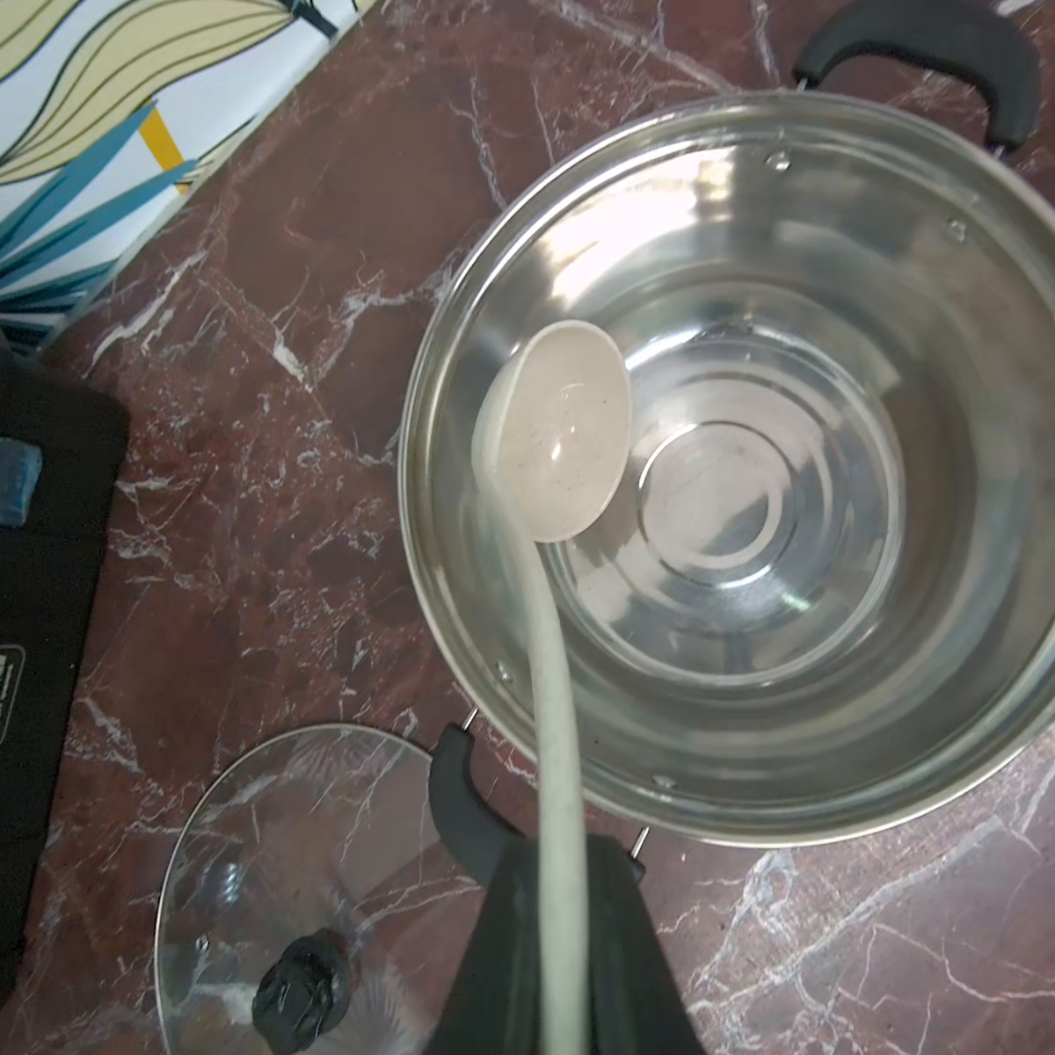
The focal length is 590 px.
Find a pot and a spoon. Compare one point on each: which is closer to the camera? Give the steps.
Pot: pixel (844, 580), depth ~ 30.8 cm
Spoon: pixel (551, 433), depth ~ 25.5 cm
Comparison: 25.5 < 30.8
Closer to the camera: spoon
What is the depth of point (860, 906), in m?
0.290
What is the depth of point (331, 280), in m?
0.407
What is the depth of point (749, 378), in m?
0.330
